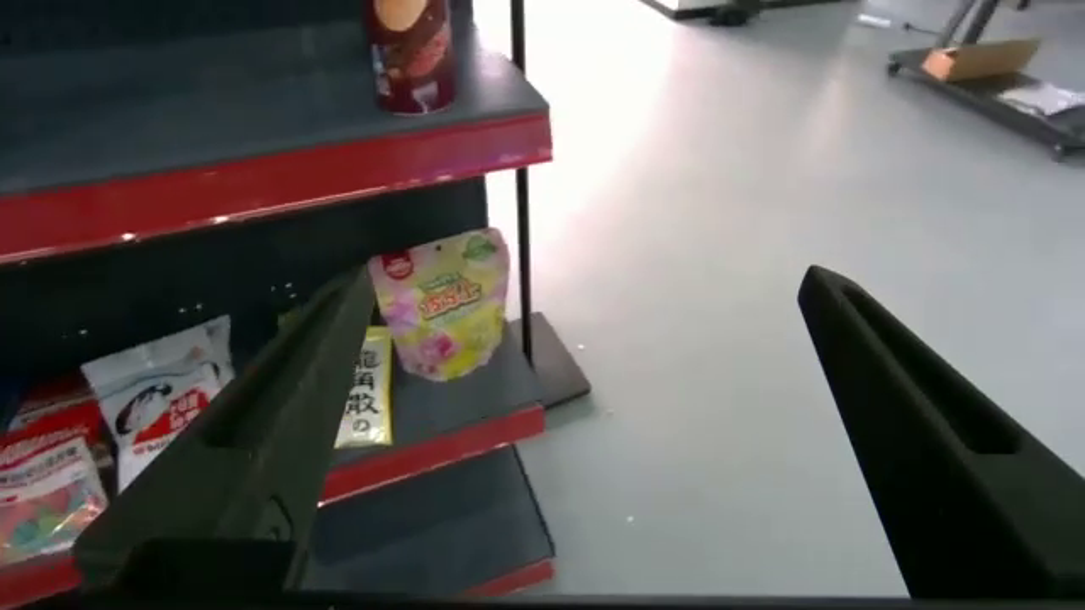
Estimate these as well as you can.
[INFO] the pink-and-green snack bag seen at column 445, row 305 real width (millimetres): 156
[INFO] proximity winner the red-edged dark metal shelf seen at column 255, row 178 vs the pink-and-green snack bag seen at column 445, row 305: red-edged dark metal shelf
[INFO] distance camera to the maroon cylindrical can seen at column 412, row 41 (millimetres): 403
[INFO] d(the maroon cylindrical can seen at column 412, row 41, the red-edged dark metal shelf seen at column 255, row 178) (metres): 0.150
